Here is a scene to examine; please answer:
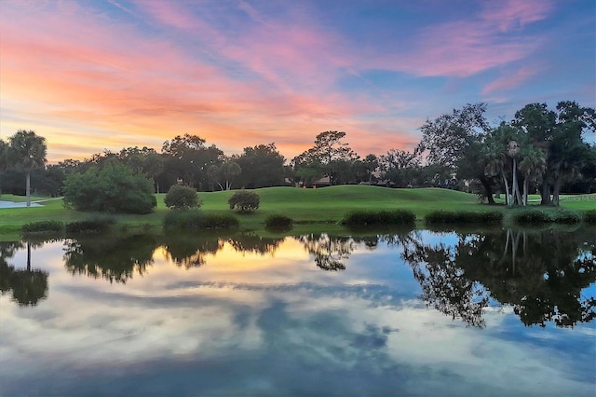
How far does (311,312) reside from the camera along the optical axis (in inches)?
433

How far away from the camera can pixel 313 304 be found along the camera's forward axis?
38.8ft

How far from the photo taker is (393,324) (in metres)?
10.0

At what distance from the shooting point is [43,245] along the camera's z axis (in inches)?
981

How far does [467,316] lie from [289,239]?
1738 centimetres

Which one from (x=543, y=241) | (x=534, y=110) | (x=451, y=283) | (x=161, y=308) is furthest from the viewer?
(x=534, y=110)

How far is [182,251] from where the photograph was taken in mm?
22391

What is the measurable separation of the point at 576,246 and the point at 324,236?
13998 millimetres

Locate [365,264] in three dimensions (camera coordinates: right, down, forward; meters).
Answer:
(2.74, 2.67, 18.19)

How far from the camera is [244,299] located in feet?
40.8

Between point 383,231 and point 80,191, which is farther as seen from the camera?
point 80,191

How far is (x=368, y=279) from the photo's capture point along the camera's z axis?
15125 millimetres

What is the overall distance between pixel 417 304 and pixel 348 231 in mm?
20213

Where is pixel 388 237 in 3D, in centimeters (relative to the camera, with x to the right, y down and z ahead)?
(576, 245, 2839)

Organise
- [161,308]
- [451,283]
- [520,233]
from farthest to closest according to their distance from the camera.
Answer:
[520,233] → [451,283] → [161,308]

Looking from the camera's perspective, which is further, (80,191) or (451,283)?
(80,191)

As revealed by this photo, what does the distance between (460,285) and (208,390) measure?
9722 mm

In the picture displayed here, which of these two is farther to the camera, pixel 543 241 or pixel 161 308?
pixel 543 241

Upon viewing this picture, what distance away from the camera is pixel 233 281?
14930 millimetres

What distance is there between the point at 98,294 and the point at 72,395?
7.03 m

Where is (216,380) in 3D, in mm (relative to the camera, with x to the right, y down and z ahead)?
(-1308, 2922, 7188)

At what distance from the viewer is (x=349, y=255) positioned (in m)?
20.6

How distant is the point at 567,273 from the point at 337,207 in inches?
1193
